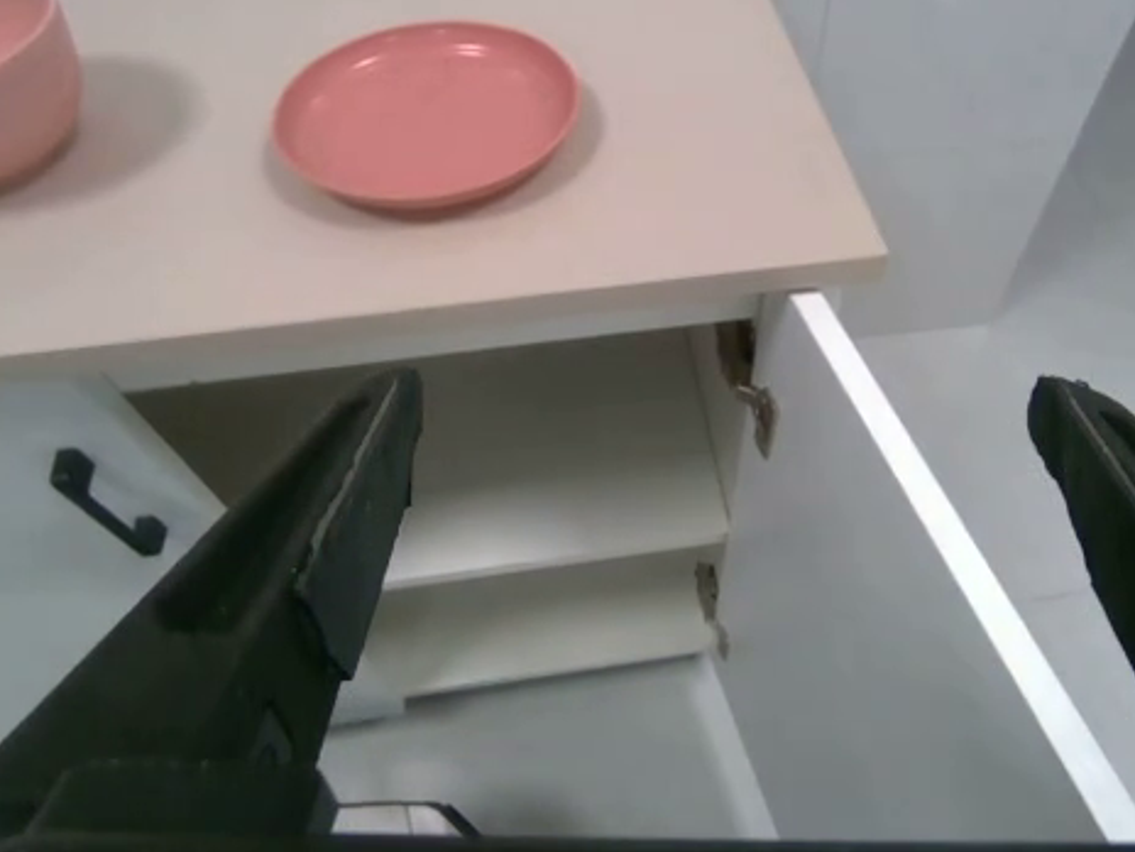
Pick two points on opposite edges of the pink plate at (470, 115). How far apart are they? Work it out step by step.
Real size ≈ 17.4 cm
Opposite edges: (277, 115), (576, 115)
Apparent size = 576 - 277 = 299 px
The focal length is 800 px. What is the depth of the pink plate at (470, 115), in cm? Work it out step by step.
Depth = focal length × real size / apparent size = 800 × 17.4 / 299 = 46.6 cm
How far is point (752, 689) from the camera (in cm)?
81.9
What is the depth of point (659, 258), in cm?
43.1
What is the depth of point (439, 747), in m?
1.000
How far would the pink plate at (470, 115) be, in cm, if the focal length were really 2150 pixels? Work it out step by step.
Depth = focal length × real size / apparent size = 2150 × 17.4 / 299 = 125.1 cm
